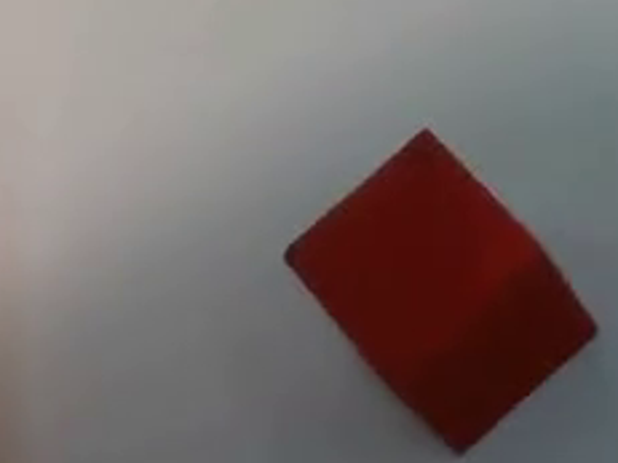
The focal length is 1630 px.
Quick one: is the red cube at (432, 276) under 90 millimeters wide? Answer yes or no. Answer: Yes
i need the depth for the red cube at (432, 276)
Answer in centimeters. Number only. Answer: 38.7
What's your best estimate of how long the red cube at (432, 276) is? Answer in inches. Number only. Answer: 2.6
